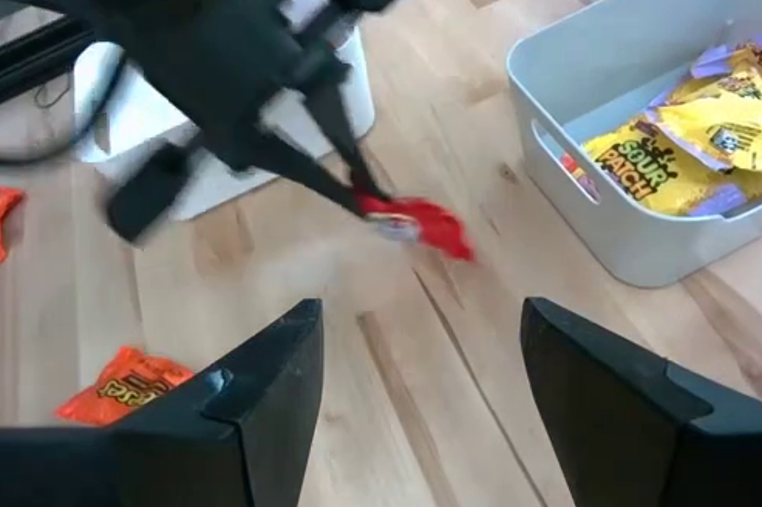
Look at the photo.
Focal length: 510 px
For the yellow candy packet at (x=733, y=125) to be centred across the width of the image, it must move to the left.
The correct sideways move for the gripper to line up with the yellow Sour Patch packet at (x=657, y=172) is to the right.
